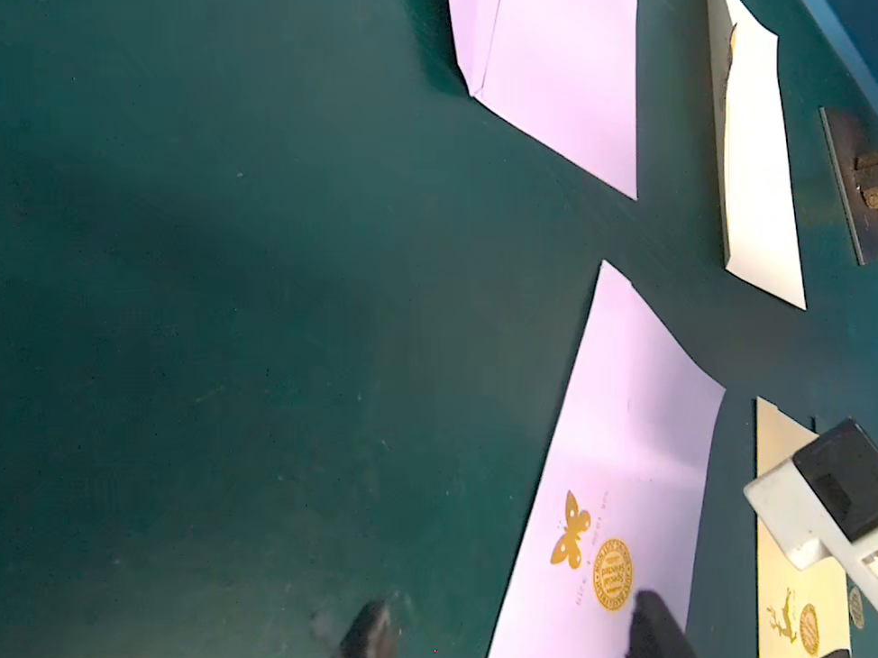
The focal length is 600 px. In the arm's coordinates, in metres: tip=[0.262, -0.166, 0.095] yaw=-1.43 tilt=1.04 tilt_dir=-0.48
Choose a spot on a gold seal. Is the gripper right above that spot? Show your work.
Gold seal: pixel (611, 569)
Going straight down, the gripper lands at: (277, 556)
Offset right in the picture ≈ 0.136 m
Offset up in the picture ≈ -0.015 m
Picture right, in the arm's axes = (cos(yaw), sin(yaw)) = (cos(-1.43), sin(-1.43)) = (0.140, -0.990)
Picture up, in the arm's axes = (-sin(yaw), cos(yaw)) = (0.990, 0.140)
Move = offset right × picture right + offset up × picture up = 0.136 × (0.140, -0.990) + (-0.015) × (0.990, 0.140) = (0.004, -0.137) m
Target = tip + move = (0.262, -0.166) + (0.004, -0.137) = (0.266, -0.303) m
Distance to move = √(0.004² + (-0.137)²) = 0.137 m
Lined up (within 0.02 m)? 0.137 ≥ 0.02, so no
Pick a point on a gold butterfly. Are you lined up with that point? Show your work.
Gold butterfly: pixel (575, 516)
Going straight down, the gripper lands at: (277, 556)
Offset right in the picture ≈ 0.115 m
Offset up in the picture ≈ 0.004 m
Picture right, in the arm's axes = (cos(yaw), sin(yaw)) = (cos(-1.43), sin(-1.43)) = (0.140, -0.990)
Picture up, in the arm's axes = (-sin(yaw), cos(yaw)) = (0.990, 0.140)
Move = offset right × picture right + offset up × picture up = 0.115 × (0.140, -0.990) + 0.004 × (0.990, 0.140) = (0.020, -0.113) m
Target = tip + move = (0.262, -0.166) + (0.020, -0.113) = (0.282, -0.279) m
Distance to move = √(0.020² + (-0.113)²) = 0.115 m
Lined up (within 0.02 m)? 0.115 ≥ 0.02, so no
